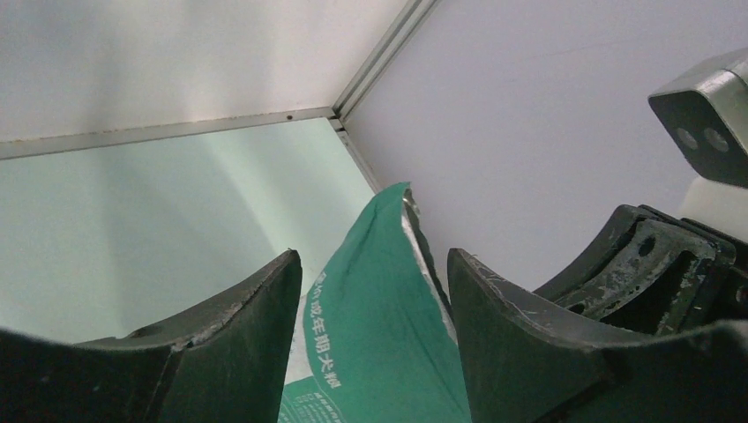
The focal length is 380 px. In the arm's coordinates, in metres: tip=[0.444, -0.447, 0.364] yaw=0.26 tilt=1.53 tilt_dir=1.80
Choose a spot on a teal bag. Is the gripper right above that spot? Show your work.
Teal bag: at (375, 367)
Where the gripper would land: (185, 400)
Offset right in the image ≈ 0.034 m
Offset up in the image ≈ -0.027 m (measured parallel to the ground, though from here the point appears above the landing spot)
Image right, in the arm's axes = (cos(yaw), sin(yaw)) = (cos(0.26), sin(0.26)) = (0.966, 0.257)
Image up, in the arm's axes = (-sin(yaw), cos(yaw)) = (-0.257, 0.966)
Move = offset right × image right + offset up × image up = 0.034 × (0.966, 0.257) + (-0.027) × (-0.257, 0.966) = (0.040, -0.017) m
New position = tip + move = (0.444, -0.447) + (0.040, -0.017) = (0.484, -0.464) m
Distance to move = √(0.040² + (-0.017)²) = 0.043 m
Lined up (within 0.02 m)? 0.043 ≥ 0.02, so no
